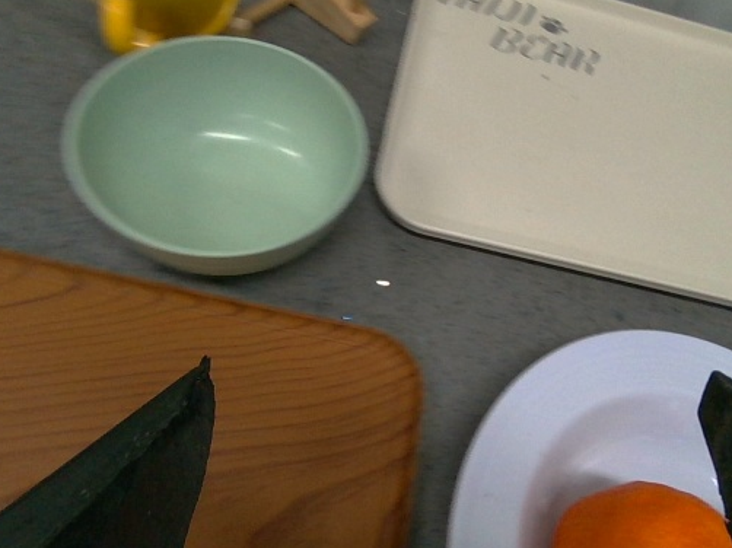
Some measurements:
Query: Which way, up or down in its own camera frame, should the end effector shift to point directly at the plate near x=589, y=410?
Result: down
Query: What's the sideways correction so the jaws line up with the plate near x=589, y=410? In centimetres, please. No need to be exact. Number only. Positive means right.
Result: 8
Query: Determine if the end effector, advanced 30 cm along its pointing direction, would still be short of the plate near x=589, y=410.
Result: No
